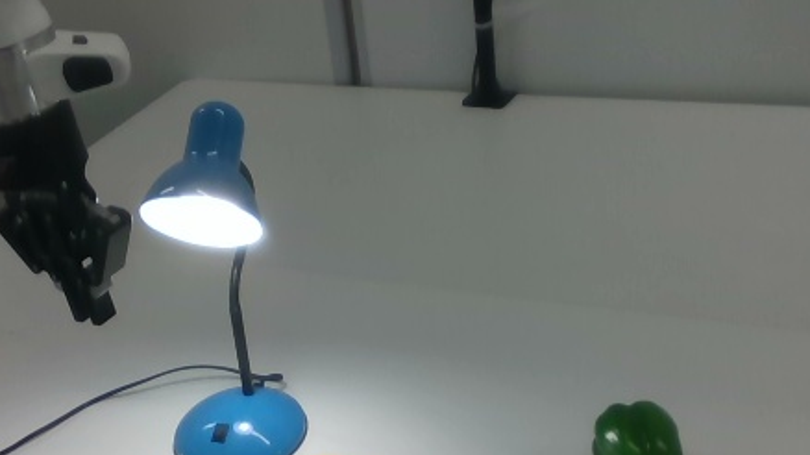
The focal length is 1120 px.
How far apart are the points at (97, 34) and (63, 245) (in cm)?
15.5
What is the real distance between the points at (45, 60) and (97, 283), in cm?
17.9
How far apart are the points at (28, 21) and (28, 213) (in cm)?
14.8
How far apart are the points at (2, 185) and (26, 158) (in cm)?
3.1
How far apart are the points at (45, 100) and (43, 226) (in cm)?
11.1
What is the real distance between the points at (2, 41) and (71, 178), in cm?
10.8
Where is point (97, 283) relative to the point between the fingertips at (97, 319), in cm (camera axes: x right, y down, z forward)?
0.8, -2.7, -3.4
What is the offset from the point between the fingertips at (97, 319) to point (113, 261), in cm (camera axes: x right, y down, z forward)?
2.2, -4.3, -4.2
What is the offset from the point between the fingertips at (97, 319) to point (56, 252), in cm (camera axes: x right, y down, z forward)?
-2.4, -5.1, -3.2
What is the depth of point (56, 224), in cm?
82.5
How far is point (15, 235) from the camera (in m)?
0.87
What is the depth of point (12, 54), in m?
0.75
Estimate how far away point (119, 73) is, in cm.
78.1
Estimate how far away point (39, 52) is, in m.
0.76
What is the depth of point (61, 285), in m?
0.88
